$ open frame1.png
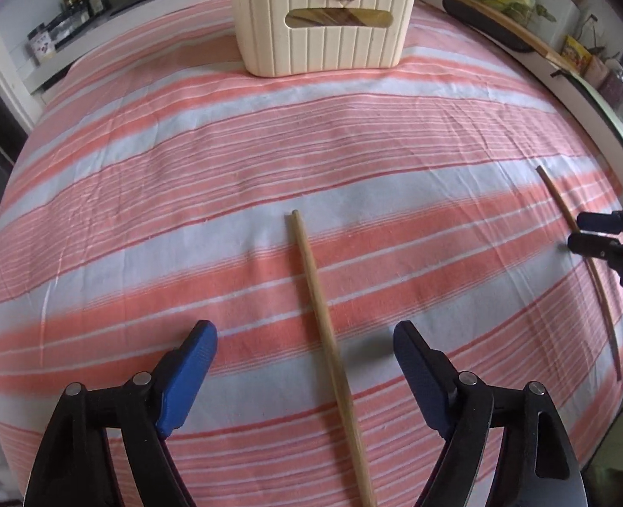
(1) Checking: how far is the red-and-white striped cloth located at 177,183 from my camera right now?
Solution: 5.8 inches.
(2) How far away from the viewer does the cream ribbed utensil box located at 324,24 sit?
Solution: 6.3 inches.
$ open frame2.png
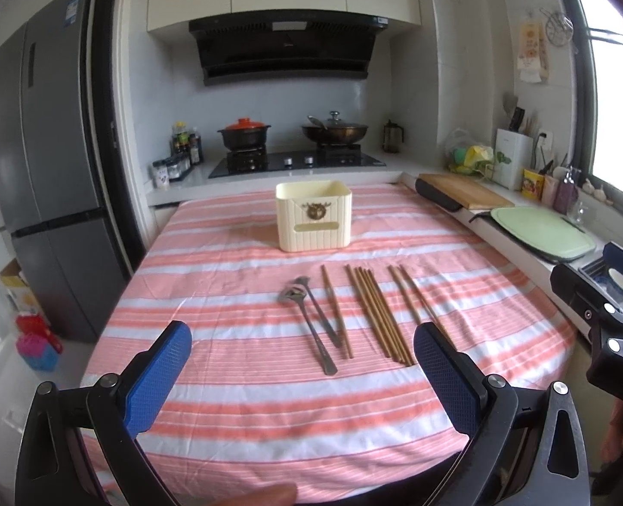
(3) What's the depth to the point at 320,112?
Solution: 53.6 inches.
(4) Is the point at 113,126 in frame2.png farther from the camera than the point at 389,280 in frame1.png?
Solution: Yes.
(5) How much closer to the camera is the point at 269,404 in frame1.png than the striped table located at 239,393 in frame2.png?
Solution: 7.3 inches.
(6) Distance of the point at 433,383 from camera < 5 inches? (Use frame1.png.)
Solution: Yes.
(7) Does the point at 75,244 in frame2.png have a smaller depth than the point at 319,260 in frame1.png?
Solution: No.
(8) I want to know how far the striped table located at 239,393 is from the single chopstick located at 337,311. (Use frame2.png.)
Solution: 7.9 inches.
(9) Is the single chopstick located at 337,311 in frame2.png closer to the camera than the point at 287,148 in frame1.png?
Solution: No.
